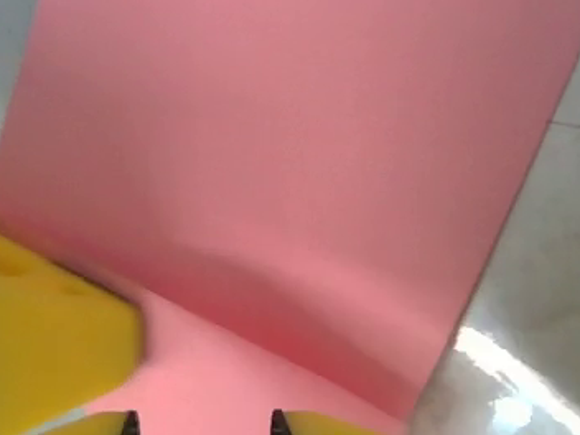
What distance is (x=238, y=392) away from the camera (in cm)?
15.2

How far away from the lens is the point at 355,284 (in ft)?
0.423

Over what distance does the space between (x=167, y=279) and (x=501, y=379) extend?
0.231 feet

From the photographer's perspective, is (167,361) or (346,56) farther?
(167,361)

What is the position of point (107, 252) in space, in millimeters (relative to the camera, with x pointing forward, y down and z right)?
(141, 8, -41)

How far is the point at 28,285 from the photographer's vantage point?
113 mm

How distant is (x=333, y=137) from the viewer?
0.127 metres

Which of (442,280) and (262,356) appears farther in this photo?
(262,356)

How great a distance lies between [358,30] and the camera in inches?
4.71

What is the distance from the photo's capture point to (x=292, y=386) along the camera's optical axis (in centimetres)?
14.3

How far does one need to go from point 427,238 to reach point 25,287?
0.072 m

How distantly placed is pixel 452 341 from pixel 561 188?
3.2 centimetres

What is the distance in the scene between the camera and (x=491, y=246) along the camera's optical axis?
4.31 inches

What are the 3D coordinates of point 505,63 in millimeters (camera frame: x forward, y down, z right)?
(104, -24, 32)

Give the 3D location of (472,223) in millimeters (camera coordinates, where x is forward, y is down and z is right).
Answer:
(111, 1, 29)

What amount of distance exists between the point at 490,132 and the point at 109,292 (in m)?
0.083

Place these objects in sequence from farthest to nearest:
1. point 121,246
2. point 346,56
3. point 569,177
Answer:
point 121,246
point 346,56
point 569,177

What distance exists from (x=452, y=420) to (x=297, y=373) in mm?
35

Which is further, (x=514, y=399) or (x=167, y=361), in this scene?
(x=167, y=361)

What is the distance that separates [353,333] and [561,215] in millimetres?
46

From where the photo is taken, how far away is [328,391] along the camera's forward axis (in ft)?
0.452

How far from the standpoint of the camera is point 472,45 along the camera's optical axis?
106 millimetres

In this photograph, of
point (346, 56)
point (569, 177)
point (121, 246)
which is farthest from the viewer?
point (121, 246)
